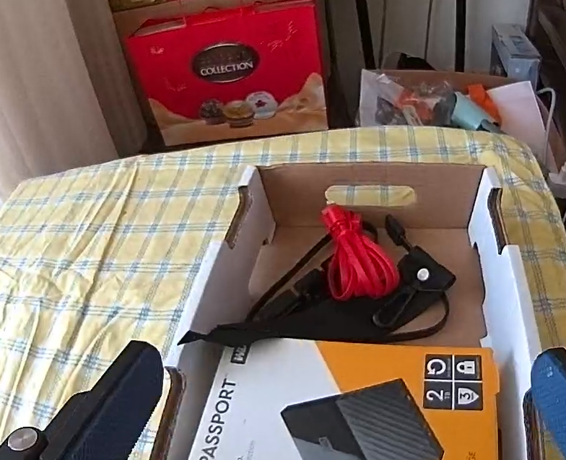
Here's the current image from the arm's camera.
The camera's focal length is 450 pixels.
what's the real distance point [373, 80] to point [317, 13]
Report lengths in centimetres. Tell me briefly.
Roughly 16.8 centimetres.
What is the direct line distance between point [438, 53] and point [251, 455]? Report lengths in centimetres. Tell me briefly.
roughly 110.0 centimetres
What is the distance between the camera and point [251, 455]? Report lengths in centimetres. Tell me briefly.
I'd say 18.4 centimetres.
Along the viewing direction, how far away is point [9, 192]? Report lengths in centimetres. Tell me briefly.
It's 55.0 centimetres away.
Please give distance of point [414, 388] from point [9, 192]. Report lengths in centimetres. Tell me briefly.
59.3 centimetres or so.
How far away from the viewer does point [456, 296] sit? Report lengths in centimetres. Tell me briefly.
I'd say 28.4 centimetres.
From the camera, how far is point [414, 388]? Report lengths in centimetres. Tell me briefly.
I'd say 19.4 centimetres.
